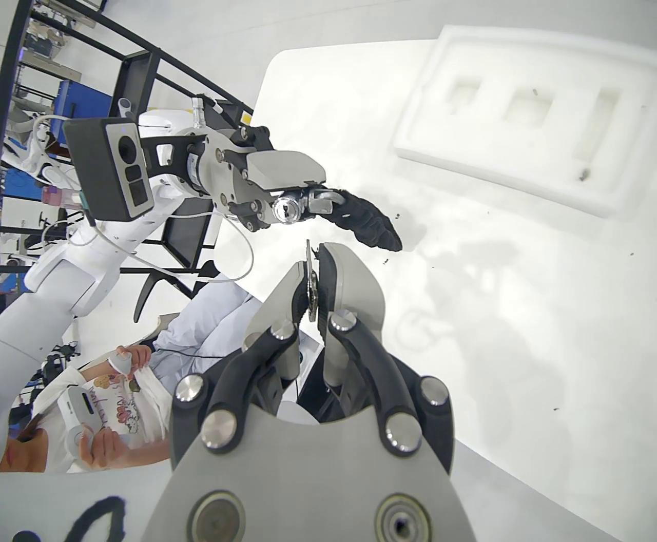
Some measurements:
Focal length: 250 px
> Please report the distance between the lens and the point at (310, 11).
134.8 centimetres
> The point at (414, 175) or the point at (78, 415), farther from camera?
the point at (78, 415)
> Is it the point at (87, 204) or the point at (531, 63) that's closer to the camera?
the point at (87, 204)
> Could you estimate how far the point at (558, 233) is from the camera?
30.5 centimetres
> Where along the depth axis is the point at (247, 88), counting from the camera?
163.8 centimetres
